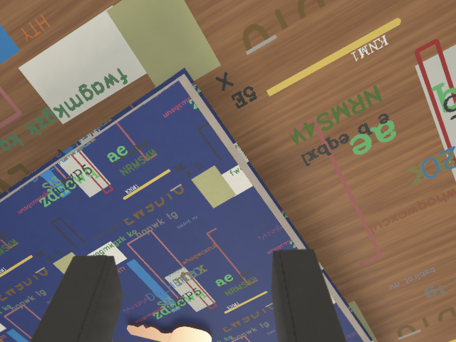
Hey, is the hand aimed at the book to within about 2 cm?
A: No
B: Yes
A: No

Does the extended centerline of the gripper come within 5.1 cm of the key?
A: No
B: Yes
A: No

What about the spot at column 291, row 191, within 16 cm of the jaw tips?
A: Yes
B: No
A: Yes

How far must I translate sideways so my jaws align with the spot at column 429, row 140?
A: left by 11 cm
B: right by 11 cm
B: right by 11 cm

Gripper-frame vertical error to the spot at column 162, row 13?
A: up by 6 cm
B: down by 6 cm
A: up by 6 cm

How far does the arm still need to advance before the fingertips are even with the key?
A: 2 cm
B: 5 cm
B: 5 cm

What forward distance along the gripper's axis separates the fingertips from the book?
A: 15 cm
B: 6 cm
C: 24 cm
D: 9 cm
B: 6 cm

